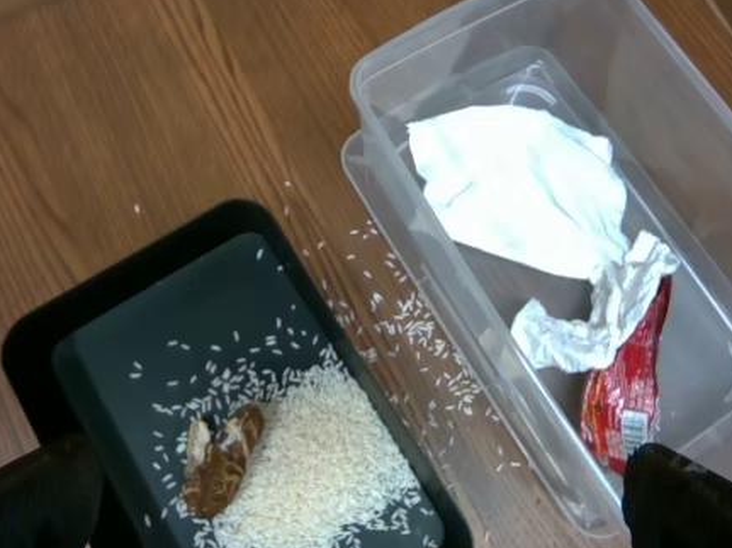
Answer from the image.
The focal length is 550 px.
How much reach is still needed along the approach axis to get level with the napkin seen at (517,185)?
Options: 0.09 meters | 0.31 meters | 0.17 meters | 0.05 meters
0.31 meters
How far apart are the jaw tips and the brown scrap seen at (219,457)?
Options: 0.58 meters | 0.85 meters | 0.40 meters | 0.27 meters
0.27 meters
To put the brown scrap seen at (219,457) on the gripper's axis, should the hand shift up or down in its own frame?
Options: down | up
down
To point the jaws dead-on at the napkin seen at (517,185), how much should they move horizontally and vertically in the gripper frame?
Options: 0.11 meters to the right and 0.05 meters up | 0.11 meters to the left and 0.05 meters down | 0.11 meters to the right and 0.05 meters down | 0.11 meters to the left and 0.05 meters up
0.11 meters to the right and 0.05 meters down
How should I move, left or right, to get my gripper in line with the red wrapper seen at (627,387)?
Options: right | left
right
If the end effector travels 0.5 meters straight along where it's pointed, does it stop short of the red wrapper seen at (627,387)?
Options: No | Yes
No
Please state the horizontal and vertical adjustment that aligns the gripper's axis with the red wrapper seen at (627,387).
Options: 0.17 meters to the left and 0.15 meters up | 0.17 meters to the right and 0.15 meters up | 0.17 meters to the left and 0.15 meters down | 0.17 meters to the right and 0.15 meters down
0.17 meters to the right and 0.15 meters down
